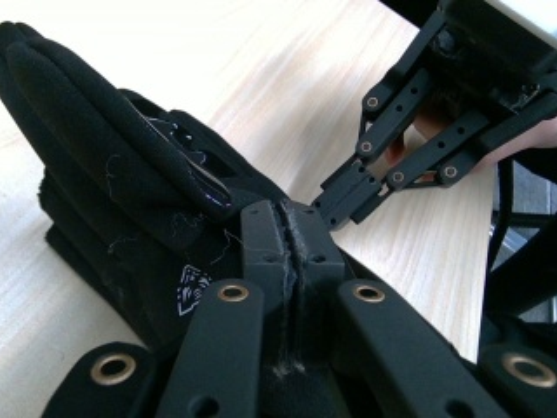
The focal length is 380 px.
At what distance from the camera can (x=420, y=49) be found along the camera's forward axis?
0.595 ft

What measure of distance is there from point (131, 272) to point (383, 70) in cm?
30.0

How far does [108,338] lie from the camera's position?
145 mm

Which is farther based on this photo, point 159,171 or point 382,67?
point 382,67

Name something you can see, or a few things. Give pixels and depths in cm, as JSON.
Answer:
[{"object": "black glove", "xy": [110, 183], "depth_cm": 9.7}]

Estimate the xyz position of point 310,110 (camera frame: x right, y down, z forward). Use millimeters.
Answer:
(22, -70, 272)

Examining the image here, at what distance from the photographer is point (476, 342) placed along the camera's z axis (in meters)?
0.228

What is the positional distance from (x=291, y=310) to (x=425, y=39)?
153 mm

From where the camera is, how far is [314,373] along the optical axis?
88 mm

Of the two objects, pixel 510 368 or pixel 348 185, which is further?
pixel 348 185

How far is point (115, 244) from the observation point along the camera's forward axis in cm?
12.2

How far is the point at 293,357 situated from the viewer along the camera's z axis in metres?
0.088

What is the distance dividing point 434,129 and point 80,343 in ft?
0.647

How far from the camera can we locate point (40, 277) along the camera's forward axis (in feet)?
0.473

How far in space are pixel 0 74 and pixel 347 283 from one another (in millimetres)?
99

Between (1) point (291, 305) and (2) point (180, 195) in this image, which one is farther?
(2) point (180, 195)

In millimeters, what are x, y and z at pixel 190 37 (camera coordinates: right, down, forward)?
(-62, -120, 259)

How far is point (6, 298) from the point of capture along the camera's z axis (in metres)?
0.135
